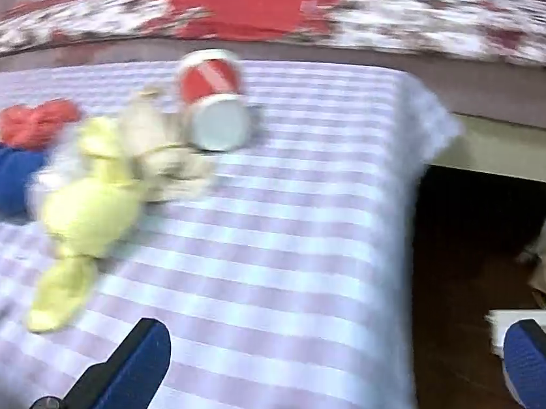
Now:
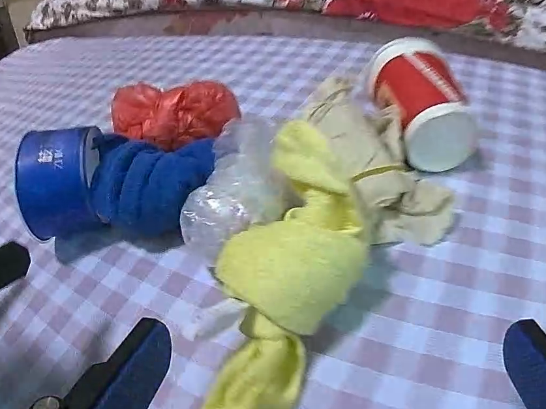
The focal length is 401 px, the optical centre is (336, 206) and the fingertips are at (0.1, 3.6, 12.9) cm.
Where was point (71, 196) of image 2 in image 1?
out of view
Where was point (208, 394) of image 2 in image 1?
[32, 303]
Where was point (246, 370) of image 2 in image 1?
[51, 279]
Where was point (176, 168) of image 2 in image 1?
[31, 161]
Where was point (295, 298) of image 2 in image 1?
[80, 228]
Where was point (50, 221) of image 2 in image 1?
out of view
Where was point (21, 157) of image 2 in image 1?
out of view
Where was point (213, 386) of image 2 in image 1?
[34, 297]
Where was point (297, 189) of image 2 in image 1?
[90, 160]
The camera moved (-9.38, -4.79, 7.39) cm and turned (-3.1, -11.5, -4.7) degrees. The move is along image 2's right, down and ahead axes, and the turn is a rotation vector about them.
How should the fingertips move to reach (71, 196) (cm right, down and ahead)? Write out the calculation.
Same point in image 1: out of view, so can't triangulate
Depth by eye ≈ 21.1 cm
Right of the camera ≈ -16.5 cm
Down from the camera ≈ -0.7 cm
Offset = (right, down, depth) − fingertips = (-16.5, -0.7, 21.1) − (0.1, 3.6, 12.9) = (-16.6, -4.3, 8.2) cm
Between the fingers? no
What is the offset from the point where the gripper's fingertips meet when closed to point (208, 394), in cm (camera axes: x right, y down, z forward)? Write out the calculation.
Same point in image 1: (32, 303)
Lens distortion: significant, but it mostly cancels in the depth
Corrected for the turn = (32, 303) rotated by (3.1, 11.5, 4.7) degrees = (140, 251)
Parallax in y = 251 − 394 = -143 px
Pixels from centre = 251 − 206 = 45 px
Depth = (focal length × move down − pixels from centre × move ahead) ÷ parallax = (401 × (-4.79) − 45 × 7.39) ÷ (-143) = (-1920.79 − 332.55) ÷ (-143) = -2253.34 ÷ (-143) = 15.8 cm
Right of the camera ≈ -5.7 cm
Down from the camera ≈ 8.4 cm
Offset = (right, down, depth) − fingertips = (-5.7, 8.4, 15.8) − (0.1, 3.6, 12.9) = (-5.8, 4.8, 2.9) cm
Between the fingers? no
